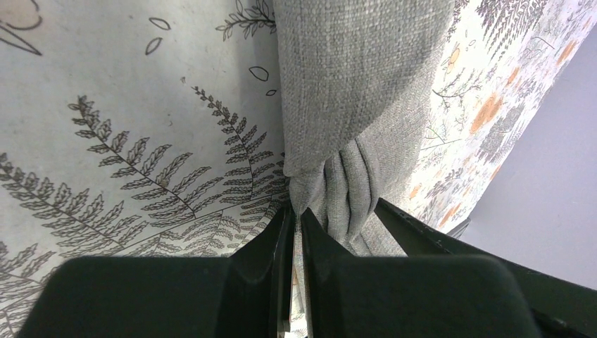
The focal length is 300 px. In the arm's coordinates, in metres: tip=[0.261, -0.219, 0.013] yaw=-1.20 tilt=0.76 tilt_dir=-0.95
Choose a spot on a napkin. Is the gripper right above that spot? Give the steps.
Napkin: pixel (358, 91)
Going straight down, the gripper lands at: (295, 210)
Offset right in the picture: about 0.013 m
Offset up in the picture: about 0.065 m
Picture right, in the arm's axes = (cos(yaw), sin(yaw)) = (cos(-1.20), sin(-1.20)) = (0.362, -0.932)
Picture up, in the arm's axes = (-sin(yaw), cos(yaw)) = (0.932, 0.362)
Move = offset right * picture right + offset up * picture up = 0.013 * (0.362, -0.932) + 0.065 * (0.932, 0.362) = (0.065, 0.011) m
Target = tip + move = (0.261, -0.219) + (0.065, 0.011) = (0.326, -0.208) m
Distance to move = sqrt(0.065^2 + 0.011^2) = 0.066 m
Lined up (within 0.02 m)? 0.066 >= 0.02, so no
